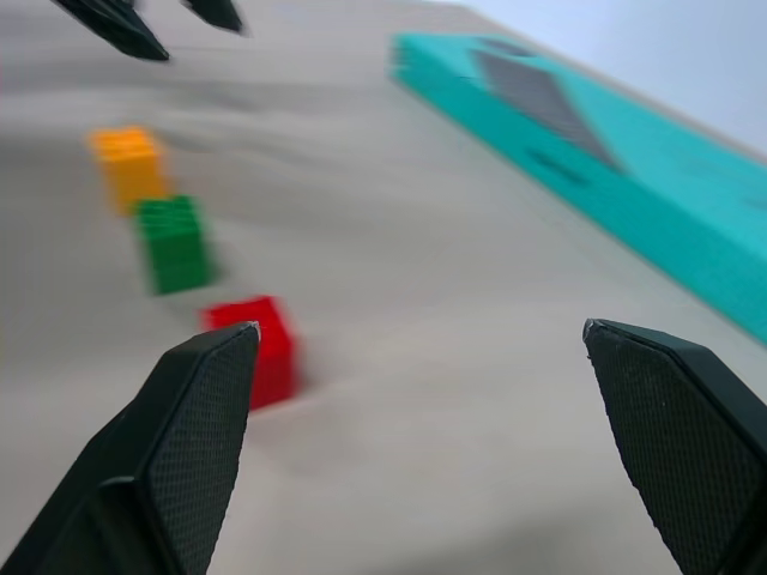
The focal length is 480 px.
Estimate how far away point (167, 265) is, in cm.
20.8
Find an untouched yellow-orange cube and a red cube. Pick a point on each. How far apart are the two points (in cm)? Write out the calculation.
Untouched yellow-orange cube: at (128, 155), depth ≈ 22.7 cm
Red cube: at (276, 362), depth ≈ 16.9 cm
Offset across the image ≈ 12.3 cm
Depth offset = 22.7 - 16.9 = 5.8 cm
Distance = √(offset across the image² + depth offset²) = √(12.3² + 5.8²) = 13.6 cm
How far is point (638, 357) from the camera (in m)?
0.080
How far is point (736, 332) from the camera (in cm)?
25.9
